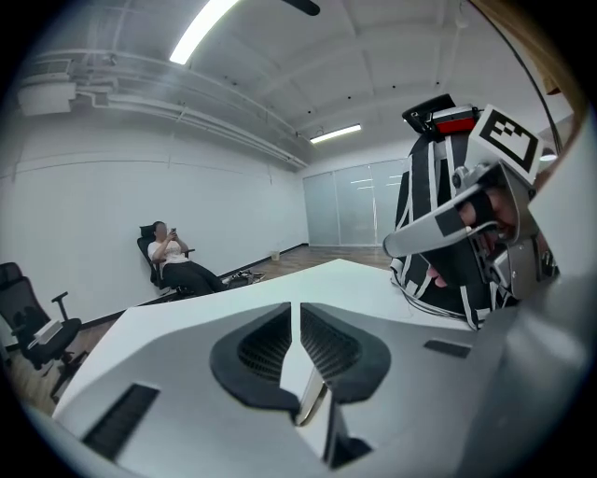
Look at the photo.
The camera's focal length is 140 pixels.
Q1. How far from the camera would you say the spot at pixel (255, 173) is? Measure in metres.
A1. 3.102

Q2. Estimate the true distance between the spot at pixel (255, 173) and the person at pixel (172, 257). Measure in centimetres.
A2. 251.9

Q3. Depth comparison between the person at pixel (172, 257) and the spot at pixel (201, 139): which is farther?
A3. spot at pixel (201, 139)

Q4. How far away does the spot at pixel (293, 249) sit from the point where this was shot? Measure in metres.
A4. 4.493

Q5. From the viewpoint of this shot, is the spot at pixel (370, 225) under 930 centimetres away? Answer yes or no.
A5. yes

